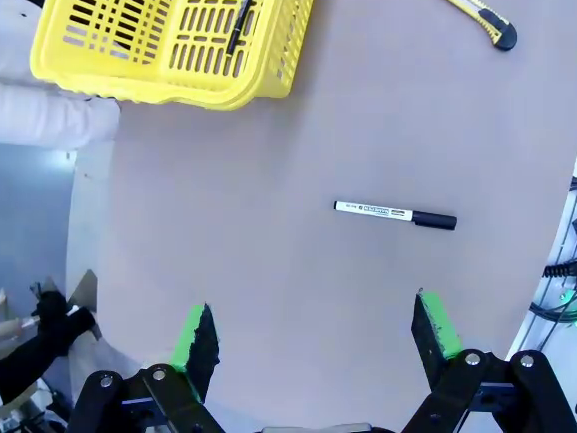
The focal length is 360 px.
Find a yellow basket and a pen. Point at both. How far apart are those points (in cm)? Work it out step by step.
Yellow basket: pixel (135, 27), depth: about 37.7 cm
Pen: pixel (421, 218), depth: about 38.0 cm
Gap in the image plane: about 40.5 cm
Depth gap = 38.0 - 37.7 = 0.3 cm
Distance = sqrt(gap in the image plane^2 + depth gap^2) = sqrt(40.5^2 + 0.3^2) = 40.5 cm
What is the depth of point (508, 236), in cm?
36.6
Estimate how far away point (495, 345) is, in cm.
37.8
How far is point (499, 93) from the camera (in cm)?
35.5
